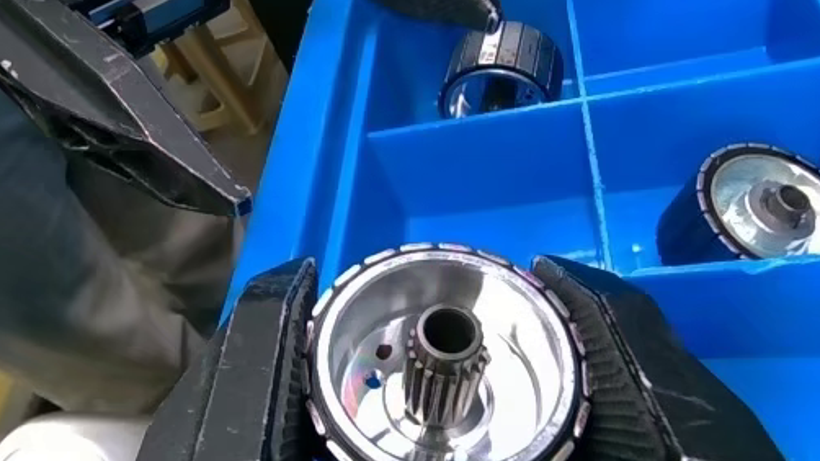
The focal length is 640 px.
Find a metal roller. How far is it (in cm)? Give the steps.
Location: (450, 396)
Edges: (309, 398), (587, 398)
Apparent span = 587 − 309 = 278 px
True span ≈ 3.3 cm
Distance from the camera = focal length × true span / apparent span = 640 × 3.3 / 278 = 7.6 cm
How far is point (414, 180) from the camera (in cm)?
17.3
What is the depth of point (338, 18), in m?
0.174
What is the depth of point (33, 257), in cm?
55.5
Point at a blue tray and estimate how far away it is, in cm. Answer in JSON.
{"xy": [747, 28], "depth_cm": 18.0}
